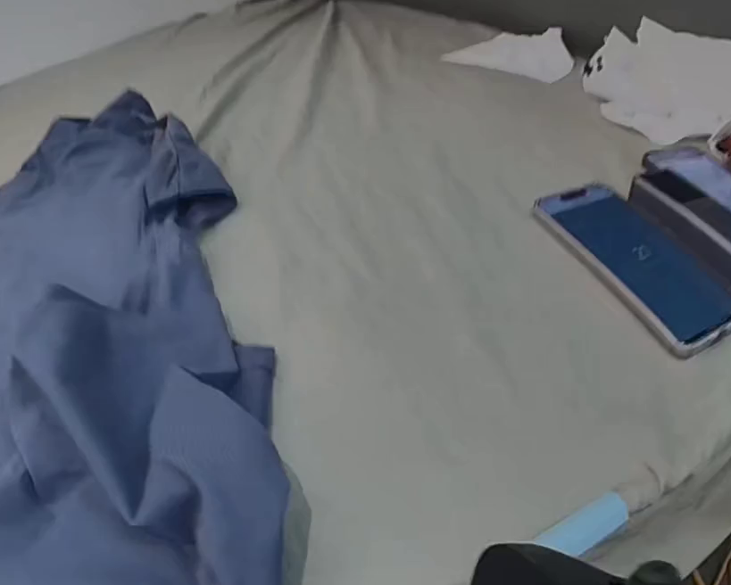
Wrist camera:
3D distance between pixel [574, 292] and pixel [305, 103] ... 15.2 inches
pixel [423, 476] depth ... 8.7 inches
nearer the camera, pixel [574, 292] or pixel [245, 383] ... Pixel [245, 383]
